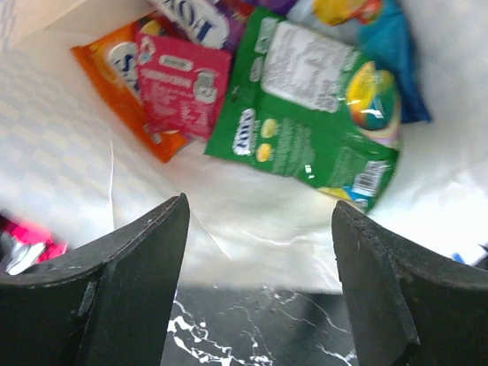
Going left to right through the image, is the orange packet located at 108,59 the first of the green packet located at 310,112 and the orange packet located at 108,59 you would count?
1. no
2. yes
2.
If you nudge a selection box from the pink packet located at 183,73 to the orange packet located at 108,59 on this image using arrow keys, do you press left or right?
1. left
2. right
1.
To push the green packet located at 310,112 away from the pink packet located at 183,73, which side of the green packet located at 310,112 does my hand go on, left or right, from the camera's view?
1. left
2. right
1.
